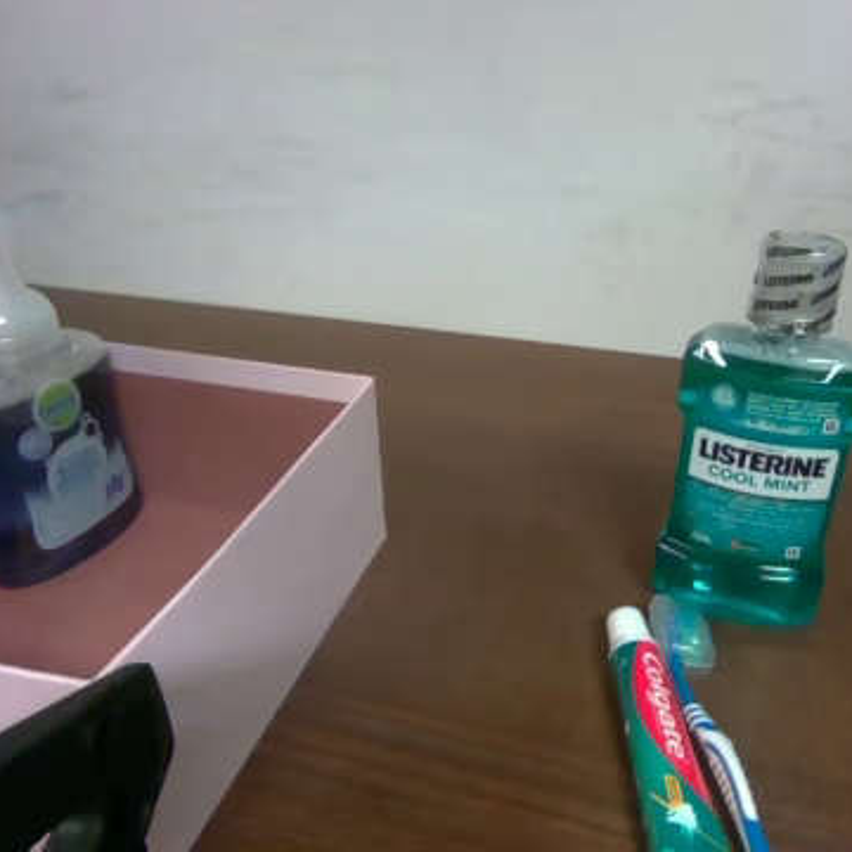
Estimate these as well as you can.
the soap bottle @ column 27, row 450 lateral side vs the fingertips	Left
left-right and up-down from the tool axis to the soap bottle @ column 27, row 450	0.22 m to the left, 0.08 m down
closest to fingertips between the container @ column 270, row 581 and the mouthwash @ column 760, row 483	The container
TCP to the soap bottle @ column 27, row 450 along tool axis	0.22 m
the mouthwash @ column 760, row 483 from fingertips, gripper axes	0.09 m to the right, 0.08 m down, 0.21 m forward
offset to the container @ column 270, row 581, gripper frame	0.10 m to the left, 0.10 m down, 0.16 m forward
